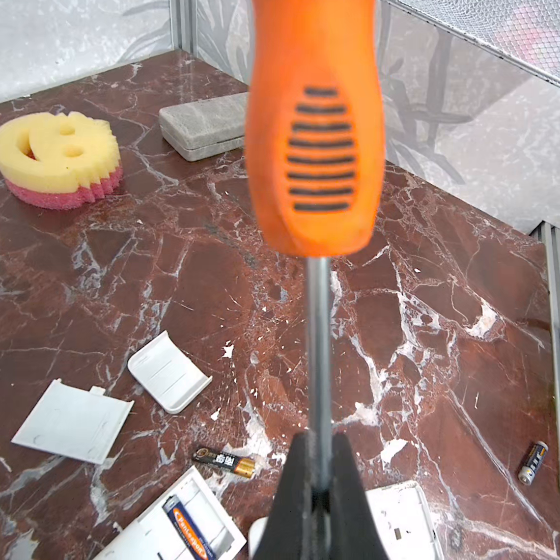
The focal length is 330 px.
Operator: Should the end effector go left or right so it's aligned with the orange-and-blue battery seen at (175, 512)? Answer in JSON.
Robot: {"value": "left"}
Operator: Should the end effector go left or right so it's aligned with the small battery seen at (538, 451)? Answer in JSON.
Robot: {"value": "right"}
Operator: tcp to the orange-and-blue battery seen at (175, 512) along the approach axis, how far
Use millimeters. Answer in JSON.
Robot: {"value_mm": 55}
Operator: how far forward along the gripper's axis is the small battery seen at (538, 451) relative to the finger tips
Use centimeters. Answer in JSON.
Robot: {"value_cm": 13.4}
